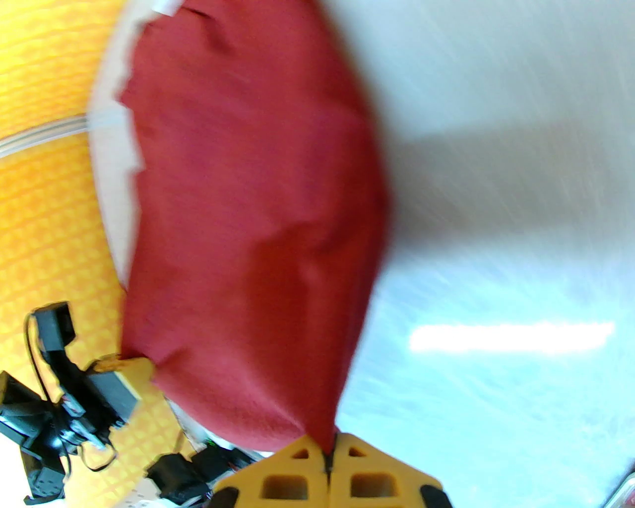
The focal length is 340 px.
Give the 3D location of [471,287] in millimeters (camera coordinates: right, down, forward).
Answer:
(65, 7, 133)

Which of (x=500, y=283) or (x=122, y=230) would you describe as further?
(x=122, y=230)

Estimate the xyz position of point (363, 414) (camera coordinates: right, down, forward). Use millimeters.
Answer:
(29, 96, 206)

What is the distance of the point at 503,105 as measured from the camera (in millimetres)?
99

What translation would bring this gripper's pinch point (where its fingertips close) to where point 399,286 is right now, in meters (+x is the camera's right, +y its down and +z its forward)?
(0.036, -0.041, 0.068)

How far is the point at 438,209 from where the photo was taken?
13.3 cm

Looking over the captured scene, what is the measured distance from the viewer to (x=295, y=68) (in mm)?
132

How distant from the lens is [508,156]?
105 millimetres

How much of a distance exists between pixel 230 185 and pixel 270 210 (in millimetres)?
38

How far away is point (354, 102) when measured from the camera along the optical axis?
5.22 inches

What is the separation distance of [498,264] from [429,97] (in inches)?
2.91

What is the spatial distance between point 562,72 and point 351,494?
5.79 inches

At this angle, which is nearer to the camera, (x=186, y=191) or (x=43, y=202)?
(x=186, y=191)

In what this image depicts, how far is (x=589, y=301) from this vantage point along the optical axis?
0.315 feet

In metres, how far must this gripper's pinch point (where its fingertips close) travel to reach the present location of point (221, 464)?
0.500

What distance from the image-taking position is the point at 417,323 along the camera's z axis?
6.20 inches

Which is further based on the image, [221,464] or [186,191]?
[221,464]

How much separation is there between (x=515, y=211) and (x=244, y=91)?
0.149 metres

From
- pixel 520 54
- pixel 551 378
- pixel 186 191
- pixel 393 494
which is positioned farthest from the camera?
pixel 186 191

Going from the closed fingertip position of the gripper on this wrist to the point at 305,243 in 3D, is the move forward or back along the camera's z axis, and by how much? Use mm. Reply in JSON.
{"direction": "forward", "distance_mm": 61}

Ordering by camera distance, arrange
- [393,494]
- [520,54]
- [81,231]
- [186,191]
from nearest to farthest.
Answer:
[393,494] < [520,54] < [186,191] < [81,231]

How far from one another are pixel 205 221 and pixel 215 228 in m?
0.013

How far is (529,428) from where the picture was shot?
12.6 cm

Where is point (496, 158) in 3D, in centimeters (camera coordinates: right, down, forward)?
(6.8, -4.3, 10.9)

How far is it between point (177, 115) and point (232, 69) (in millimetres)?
77

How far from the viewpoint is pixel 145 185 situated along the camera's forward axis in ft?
0.966

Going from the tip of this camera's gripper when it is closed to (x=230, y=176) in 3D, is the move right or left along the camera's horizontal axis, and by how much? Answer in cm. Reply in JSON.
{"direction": "left", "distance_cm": 5.5}
